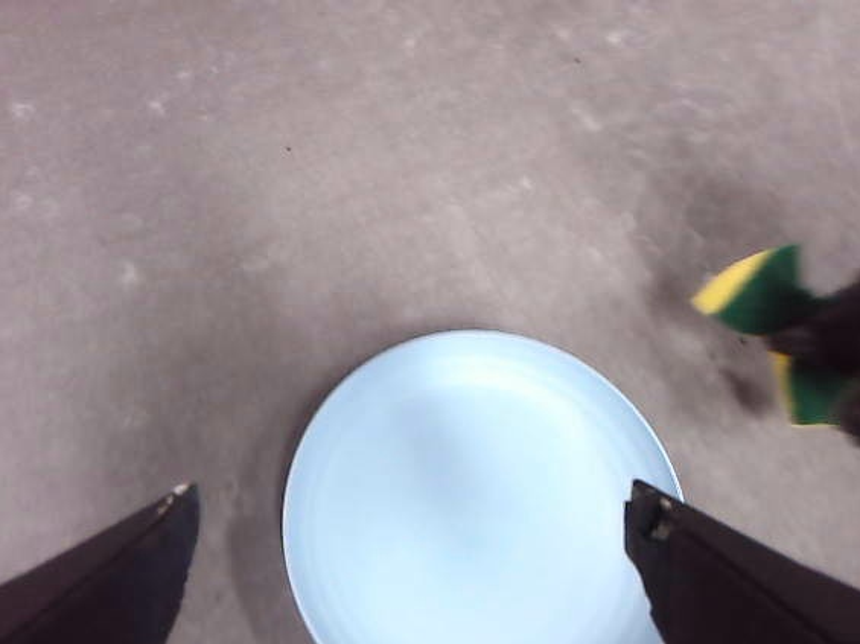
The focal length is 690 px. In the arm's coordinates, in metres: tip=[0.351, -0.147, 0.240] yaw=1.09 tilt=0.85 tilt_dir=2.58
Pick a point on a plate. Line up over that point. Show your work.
Plate: at (468, 589)
Going straight down, the gripper lands at: (373, 642)
Error right in the picture ≈ 0.046 m
Error up in the picture ≈ 0.024 m
Picture right, in the arm's axes = (cos(yaw), sin(yaw)) = (cos(1.09), sin(1.09)) = (0.462, 0.887)
Picture up, in the arm's axes = (-sin(yaw), cos(yaw)) = (-0.887, 0.462)
Move = error right · picture right + error up · picture up = 0.046 · (0.462, 0.887) + 0.024 · (-0.887, 0.462) = (0.000, 0.052) m
New position = tip + move = (0.351, -0.147) + (0.000, 0.052) = (0.351, -0.095) m
Distance to move = √(0.000² + 0.052²) = 0.052 m
Lined up to begin with (within 0.02 m)? 0.052 ≥ 0.02, so no
